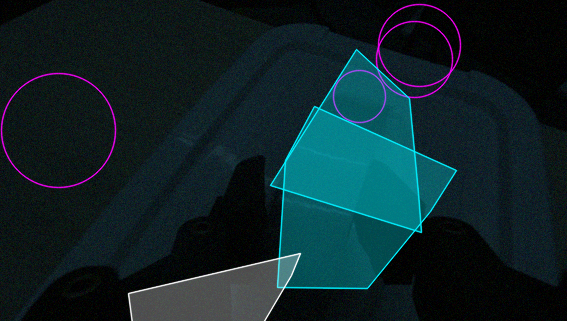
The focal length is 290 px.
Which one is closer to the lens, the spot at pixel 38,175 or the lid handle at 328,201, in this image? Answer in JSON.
{"value": "lid handle at 328,201"}

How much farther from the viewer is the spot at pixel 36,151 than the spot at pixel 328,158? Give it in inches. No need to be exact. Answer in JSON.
{"value_in": 7}

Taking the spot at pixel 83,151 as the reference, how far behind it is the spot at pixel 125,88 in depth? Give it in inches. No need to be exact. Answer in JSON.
{"value_in": 2}

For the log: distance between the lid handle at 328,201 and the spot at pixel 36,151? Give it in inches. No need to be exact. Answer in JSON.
{"value_in": 13}

